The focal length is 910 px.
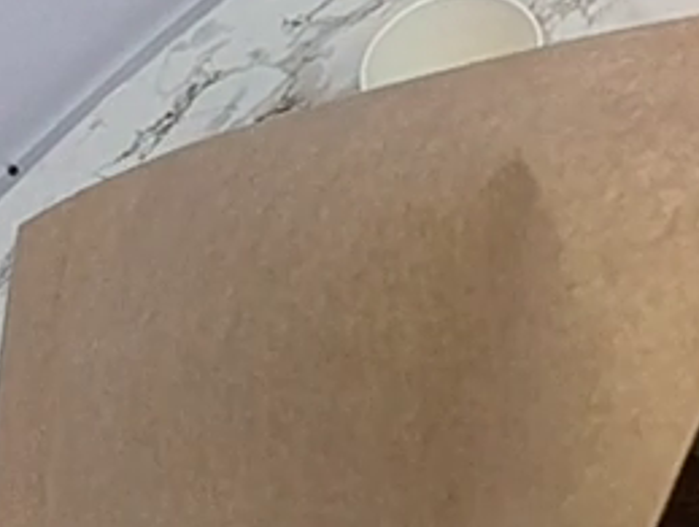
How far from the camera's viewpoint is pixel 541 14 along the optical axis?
0.603m

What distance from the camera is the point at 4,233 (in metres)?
0.681

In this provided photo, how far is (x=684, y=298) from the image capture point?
8.3 cm

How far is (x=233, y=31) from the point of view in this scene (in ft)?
2.283

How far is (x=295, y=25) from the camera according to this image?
67.6 cm

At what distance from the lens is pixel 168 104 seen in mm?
682

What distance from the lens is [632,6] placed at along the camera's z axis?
58.0 centimetres

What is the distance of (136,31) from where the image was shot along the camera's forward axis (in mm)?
730

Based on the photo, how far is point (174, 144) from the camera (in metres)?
0.659
